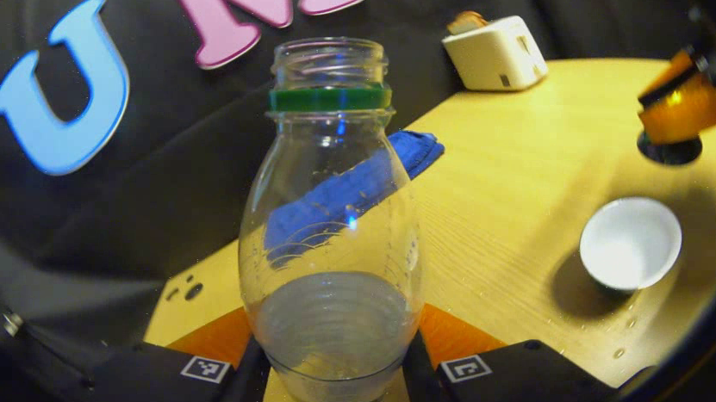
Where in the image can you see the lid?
(669, 151)

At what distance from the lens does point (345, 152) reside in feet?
0.235

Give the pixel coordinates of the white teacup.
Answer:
(631, 242)

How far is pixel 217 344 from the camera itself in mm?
81

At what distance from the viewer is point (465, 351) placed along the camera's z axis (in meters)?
0.080

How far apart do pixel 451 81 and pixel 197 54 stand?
52.2 cm

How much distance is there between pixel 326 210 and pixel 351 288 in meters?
0.026

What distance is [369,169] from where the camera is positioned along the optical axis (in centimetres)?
7.3

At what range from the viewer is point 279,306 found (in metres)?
0.076

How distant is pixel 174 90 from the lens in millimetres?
329

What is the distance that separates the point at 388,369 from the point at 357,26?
1.776 ft

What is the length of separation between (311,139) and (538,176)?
27.5cm

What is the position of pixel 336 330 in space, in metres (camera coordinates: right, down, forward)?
(-0.005, 0.045, 0.076)

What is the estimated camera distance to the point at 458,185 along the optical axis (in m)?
0.316

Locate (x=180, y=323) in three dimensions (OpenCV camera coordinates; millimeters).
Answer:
(-271, 234, 333)

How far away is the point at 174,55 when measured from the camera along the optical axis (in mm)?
301

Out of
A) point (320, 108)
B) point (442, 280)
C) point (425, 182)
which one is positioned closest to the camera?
point (320, 108)

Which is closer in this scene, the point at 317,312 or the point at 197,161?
the point at 317,312

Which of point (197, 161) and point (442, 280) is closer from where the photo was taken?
point (442, 280)
